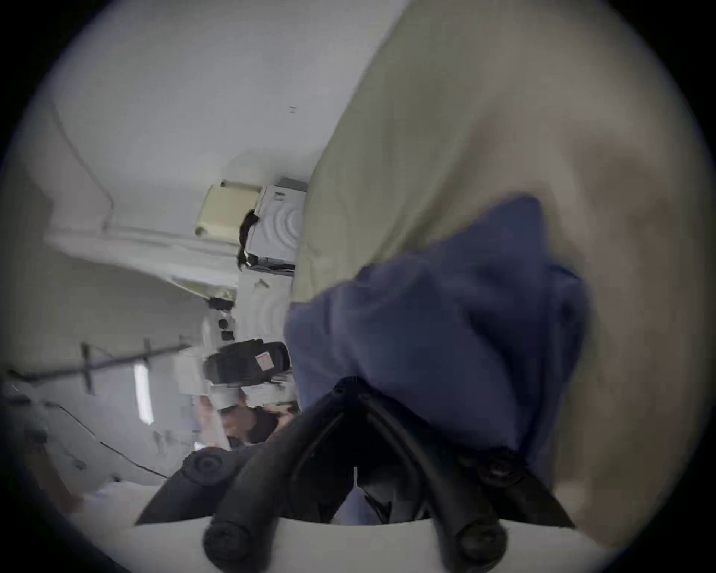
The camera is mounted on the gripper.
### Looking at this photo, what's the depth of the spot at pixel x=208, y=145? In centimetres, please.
That's 100.6 centimetres.

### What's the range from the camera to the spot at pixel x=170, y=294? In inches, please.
130.0 inches from the camera.

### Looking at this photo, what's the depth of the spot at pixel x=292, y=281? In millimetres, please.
Approximately 1286 millimetres.

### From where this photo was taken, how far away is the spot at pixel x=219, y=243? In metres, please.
1.902 metres or so.

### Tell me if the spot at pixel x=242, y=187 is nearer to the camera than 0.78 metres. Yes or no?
no

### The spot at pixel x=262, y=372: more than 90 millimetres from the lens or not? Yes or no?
yes

